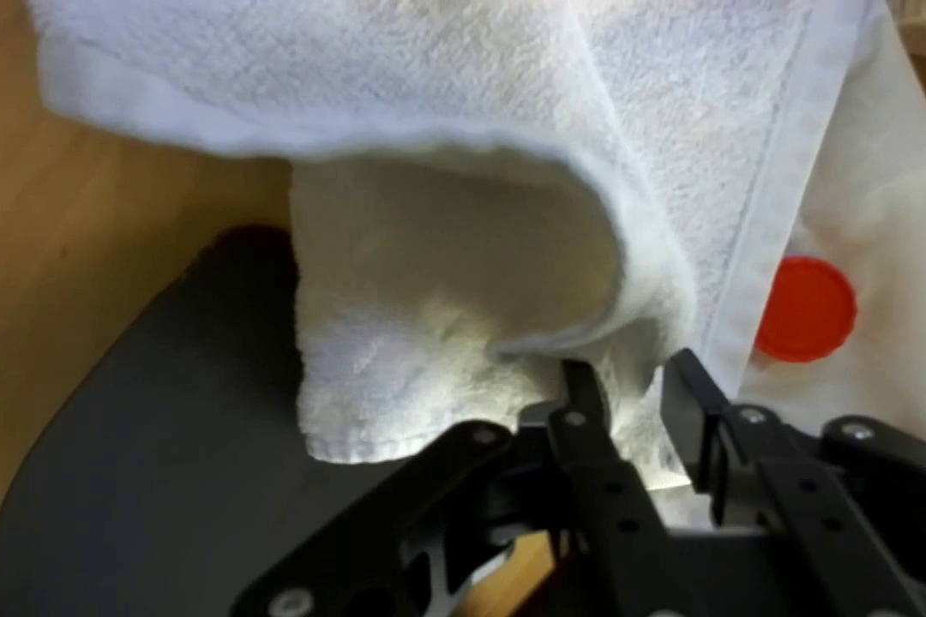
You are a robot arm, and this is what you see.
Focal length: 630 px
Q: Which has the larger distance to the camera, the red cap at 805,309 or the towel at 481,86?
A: the red cap
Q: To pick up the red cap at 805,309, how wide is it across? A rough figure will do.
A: about 1 inch
